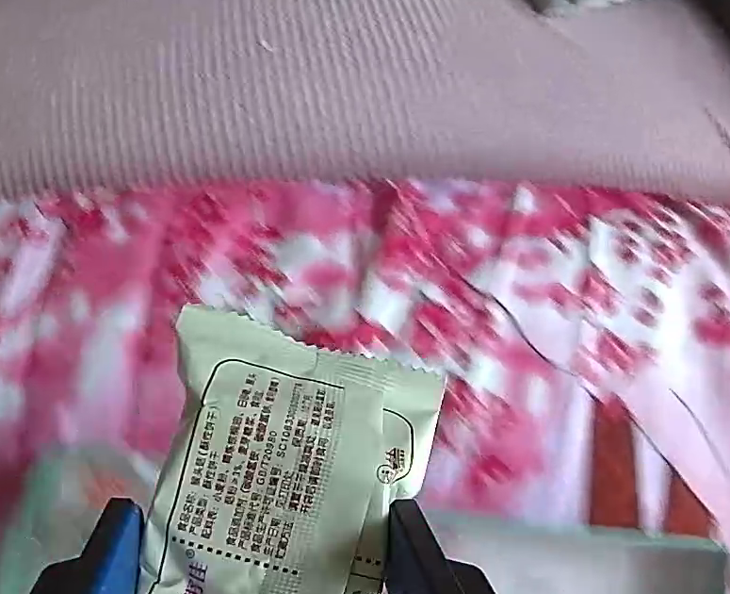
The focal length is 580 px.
For my depth test, please say which of the pale green snack packet at (283, 506) and the green bin at (604, 572) is the farther object.
Answer:
the green bin
Estimate the distance between the camera and the point at (686, 392). [metres]
Answer:
0.264 metres
Need depth of the point at (366, 162) from the camera. [metres]
Answer:
0.304 metres
how far away is the point at (294, 152) from the camera in this shot
[metres]
Answer:
0.302 metres
Estimate depth: the point at (589, 490). [metres]
Answer:
0.238 metres
Say the depth of the point at (11, 90). [metres]
Answer:
0.304 metres
From this vantage point, how far off is the point at (205, 352), in metres?
Answer:
0.113 metres
